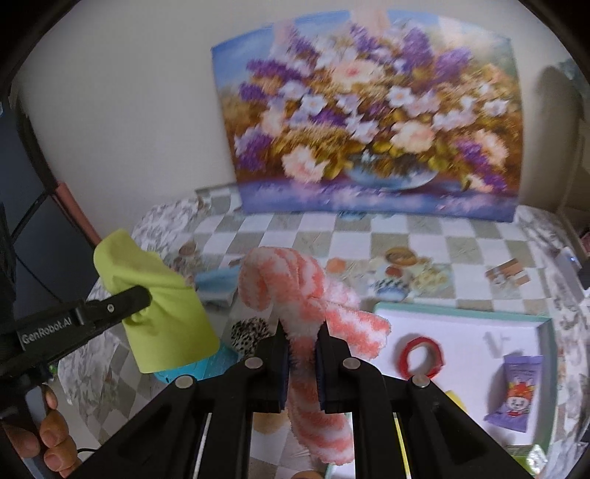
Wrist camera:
Please tell me the depth of the leopard-print scrap at <250, 332> as seen from the camera.
0.268 m
checking depth order, point <238, 224> or the white tray at <461, 324> nearer the camera?
The white tray at <461, 324>
Along the viewing direction, how far away is point <413, 352>?
0.234 m
Is point <262, 320> further away from the camera than point <295, 222>? Yes or no?
No
Tell me the distance from the viewpoint to point <210, 113>.
0.442 m
Point <360, 202> — depth?
0.405 m
please estimate depth for point <169, 326>
0.151 m
